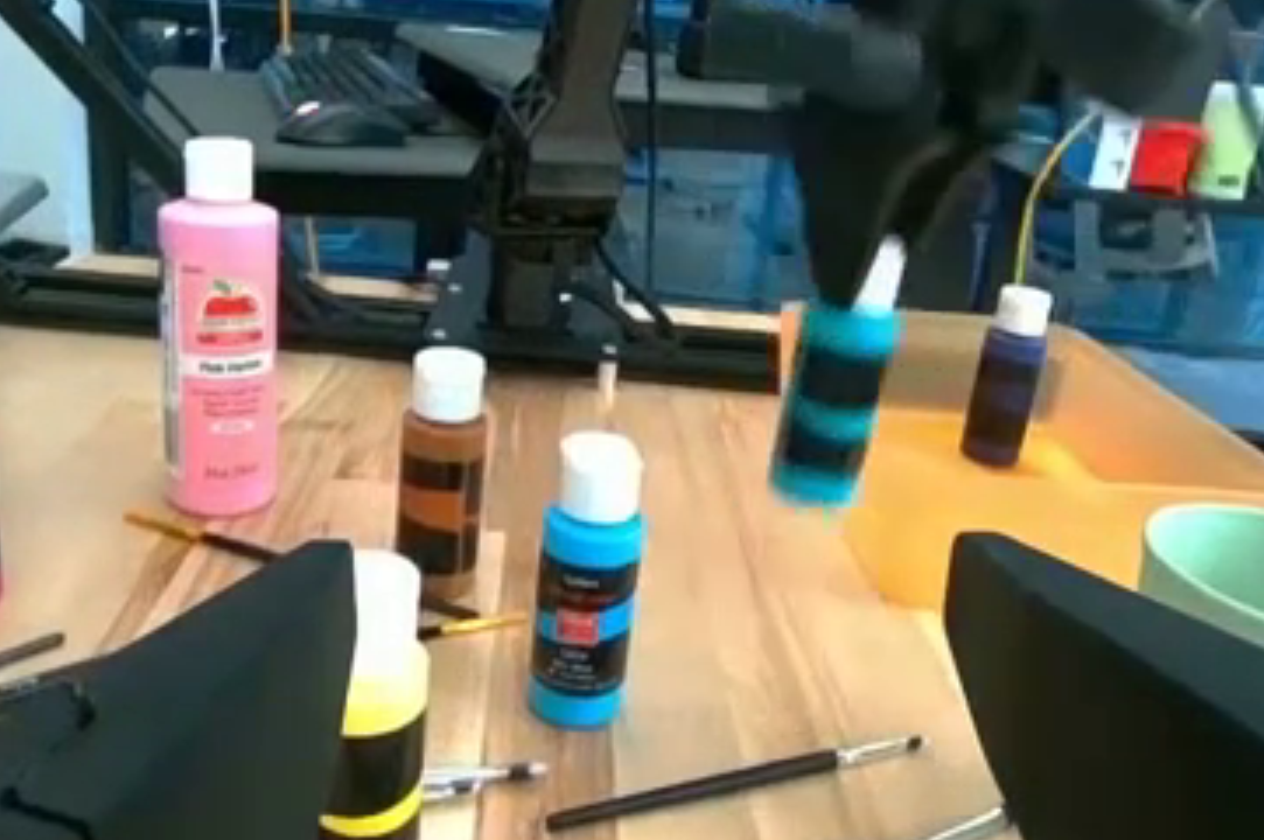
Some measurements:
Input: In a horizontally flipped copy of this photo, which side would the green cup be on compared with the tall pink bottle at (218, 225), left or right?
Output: Left.
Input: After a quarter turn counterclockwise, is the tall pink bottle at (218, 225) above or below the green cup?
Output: Below.
